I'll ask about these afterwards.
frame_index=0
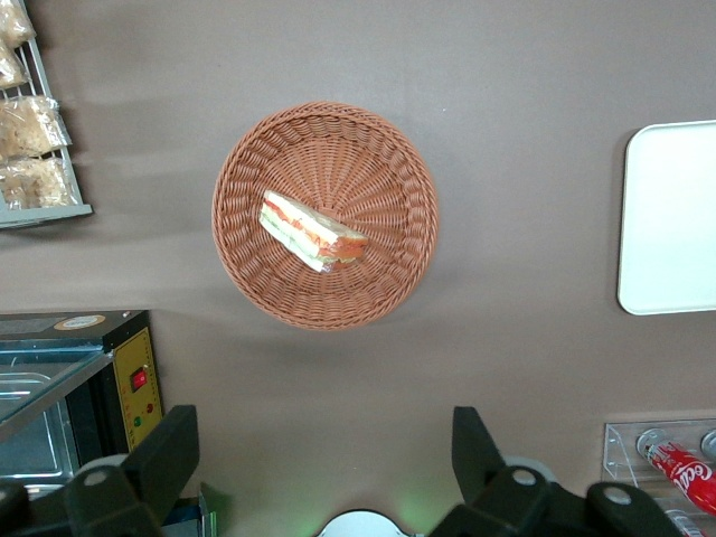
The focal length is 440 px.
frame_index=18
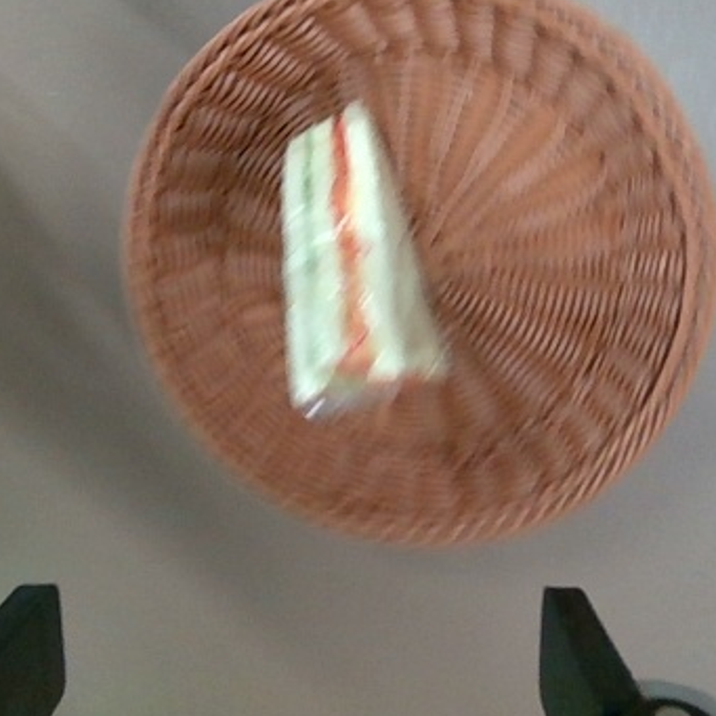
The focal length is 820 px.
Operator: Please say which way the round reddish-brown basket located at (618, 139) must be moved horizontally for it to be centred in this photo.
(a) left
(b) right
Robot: (a)
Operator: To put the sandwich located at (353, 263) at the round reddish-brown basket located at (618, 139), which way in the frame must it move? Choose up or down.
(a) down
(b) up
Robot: (b)
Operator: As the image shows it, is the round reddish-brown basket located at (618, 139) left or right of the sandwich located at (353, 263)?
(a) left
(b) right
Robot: (b)
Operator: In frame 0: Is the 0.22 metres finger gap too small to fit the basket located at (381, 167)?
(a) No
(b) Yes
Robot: (b)
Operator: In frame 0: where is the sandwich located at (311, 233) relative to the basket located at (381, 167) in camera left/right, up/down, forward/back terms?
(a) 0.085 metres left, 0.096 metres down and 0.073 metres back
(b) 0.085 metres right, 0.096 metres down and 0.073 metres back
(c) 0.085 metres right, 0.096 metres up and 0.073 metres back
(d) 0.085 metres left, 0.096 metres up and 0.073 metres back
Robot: (a)
